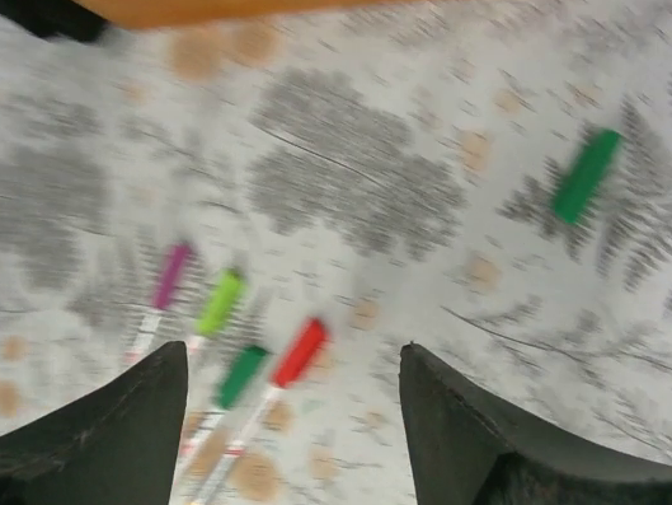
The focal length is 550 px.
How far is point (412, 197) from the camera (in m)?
0.28
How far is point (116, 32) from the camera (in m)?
0.36
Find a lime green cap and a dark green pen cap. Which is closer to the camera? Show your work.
Lime green cap: pixel (229, 286), depth ≈ 31.2 cm
Dark green pen cap: pixel (581, 182), depth ≈ 23.6 cm
Compare the depths: 23.6 < 31.2
Closer: dark green pen cap
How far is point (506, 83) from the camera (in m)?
0.26
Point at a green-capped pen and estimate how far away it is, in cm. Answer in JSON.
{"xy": [248, 363], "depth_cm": 30.8}
